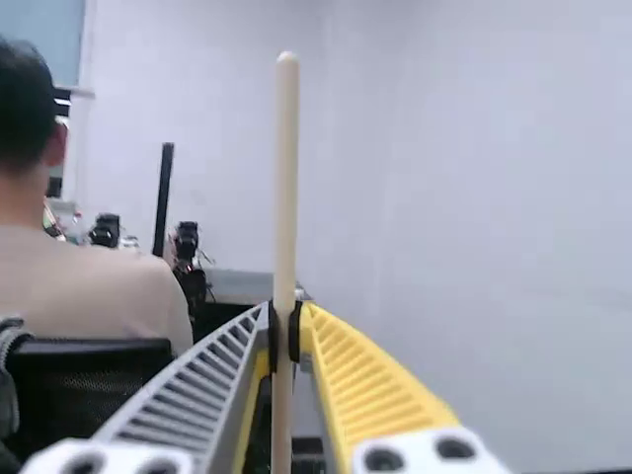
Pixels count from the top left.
The image puts the spot at x=621, y=49 at a depth of 80.4 centimeters.
The distance from the camera to the spot at x=591, y=70 is 85.8 centimeters.
Of the spot at x=351, y=60 and the spot at x=114, y=285, nearest the camera position is the spot at x=114, y=285.
Looking through the camera, the spot at x=231, y=105 is about 205.1 centimeters away.
Straight-line distance, the spot at x=114, y=285 to the spot at x=248, y=161: 155.2 centimeters.
